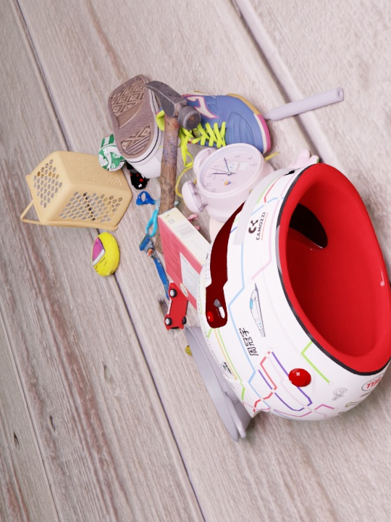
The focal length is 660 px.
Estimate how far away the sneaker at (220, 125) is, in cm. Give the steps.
Edge pixels: (180, 135), (270, 135)
Actual size across the line of sight ≈ 14.4 cm
Apparent size = 270 − 180 = 90 px
Distance = focal length × actual size ÷ apparent size = 660 × 14.4 ÷ 90 = 105.6 cm
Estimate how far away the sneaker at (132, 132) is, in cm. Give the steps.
Edge pixels: (133, 77), (150, 178)
Actual size across the line of sight ≈ 19.1 cm
Apparent size = √((150 − 133)² + (178 − 77)²) = 102 px
Distance = focal length × actual size ÷ apparent size = 660 × 19.1 ÷ 102 = 123.6 cm
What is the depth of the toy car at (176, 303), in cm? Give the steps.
Edge pixels: (175, 283), (170, 329)
Actual size across the line of sight ≈ 8.5 cm
Apparent size = √((175 − 170)² + (329 − 283)²) = 46 px
Distance = focal length × actual size ÷ apparent size = 660 × 8.5 ÷ 46 = 122.0 cm
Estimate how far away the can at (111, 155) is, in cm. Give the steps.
Edge pixels: (102, 139), (117, 170)
Actual size across the line of sight ≈ 6.9 cm
Apparent size = √((117 − 102)² + (170 − 139)²) = 34 px
Distance = focal length × actual size ÷ apparent size = 660 × 6.9 ÷ 34 = 133.9 cm
